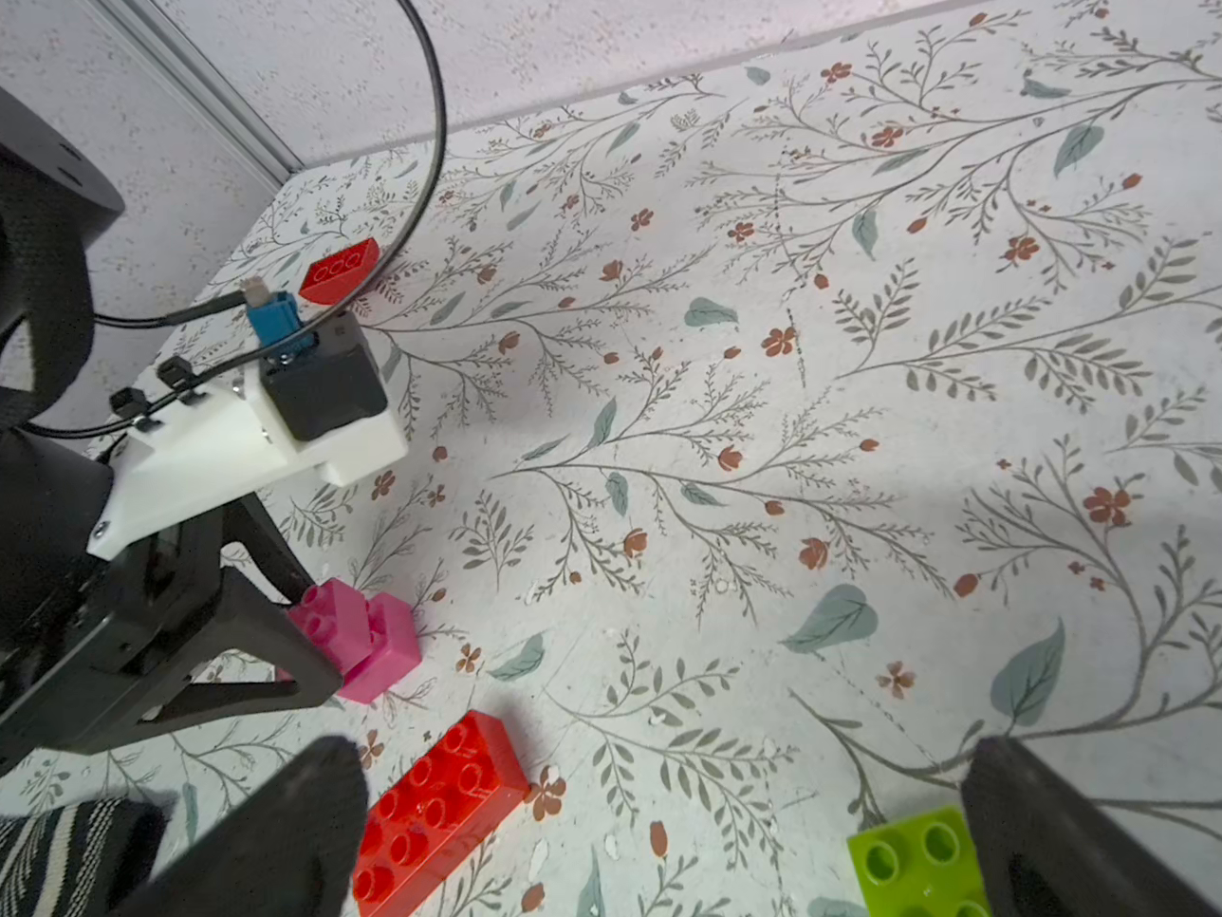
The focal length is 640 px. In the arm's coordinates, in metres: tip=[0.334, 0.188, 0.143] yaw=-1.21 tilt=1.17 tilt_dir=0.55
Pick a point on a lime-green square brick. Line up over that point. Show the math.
Lime-green square brick: at (926, 892)
Where the gripper would land: (851, 865)
Gap right in the image ≈ 0.022 m
Gap up in the image ≈ -0.007 m
Image right, in the arm's axes = (cos(yaw), sin(yaw)) = (cos(-1.21), sin(-1.21)) = (0.353, -0.936)
Image up, in the arm's axes = (-sin(yaw), cos(yaw)) = (0.936, 0.353)
Move = gap right * image right + gap up * image up = 0.022 * (0.353, -0.936) + (-0.007) * (0.936, 0.353) = (0.001, -0.023) m
Goal = tip + move = (0.334, 0.188) + (0.001, -0.023) = (0.335, 0.165) m
Distance to move = sqrt(0.001^2 + (-0.023)^2) = 0.023 m
Lined up already (within 0.02 m)? 0.023 >= 0.02, so no
